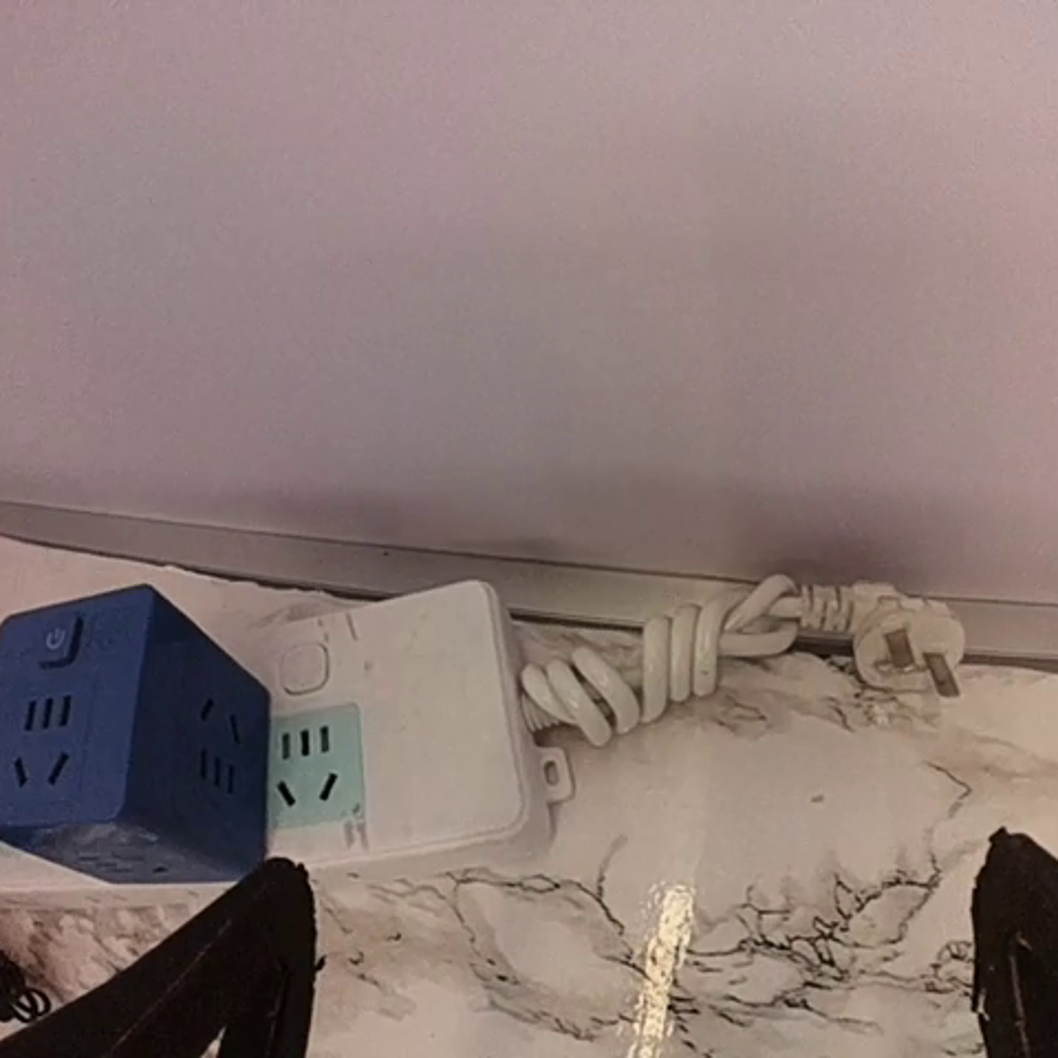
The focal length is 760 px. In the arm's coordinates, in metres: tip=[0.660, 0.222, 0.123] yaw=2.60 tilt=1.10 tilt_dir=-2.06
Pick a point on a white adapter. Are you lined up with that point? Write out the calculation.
White adapter: pixel (408, 770)
Where the gripper would land, going straight down: (670, 961)
Error right in the picture ≈ -0.066 m
Error up in the picture ≈ 0.046 m
Picture right, in the arm's axes = (cos(yaw), sin(yaw)) = (cos(2.60), sin(2.60)) = (-0.857, 0.516)
Picture up, in the arm's axes = (-sin(yaw), cos(yaw)) = (-0.516, -0.857)
Move = error right · picture right + error up · picture up = -0.066 · (-0.857, 0.516) + 0.046 · (-0.516, -0.857) = (0.033, -0.073) m
Goal = tip + move = (0.660, 0.222) + (0.033, -0.073) = (0.693, 0.149) m
Length of the move = √(0.033² + (-0.073)²) = 0.080 m
Lined up (within 0.02 m)? 0.080 ≥ 0.02, so no
